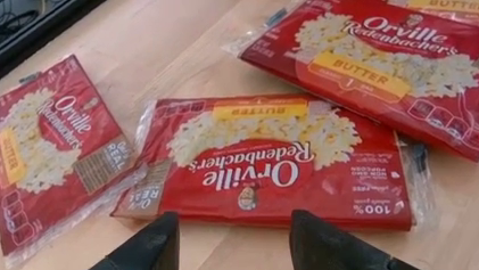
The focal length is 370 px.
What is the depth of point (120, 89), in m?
0.315
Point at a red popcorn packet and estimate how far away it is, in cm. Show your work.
Position in the image: (252, 157)
Edge pixels: (140, 155), (425, 165)
Span in the image = sqrt((425 - 140)**2 + (165 - 155)**2) = 285 px
True span ~ 16.9 cm
Distance = focal length * true span / span in the image = 370 * 16.9 / 285 = 21.9 cm
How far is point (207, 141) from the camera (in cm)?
23.4
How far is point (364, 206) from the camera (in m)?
0.181
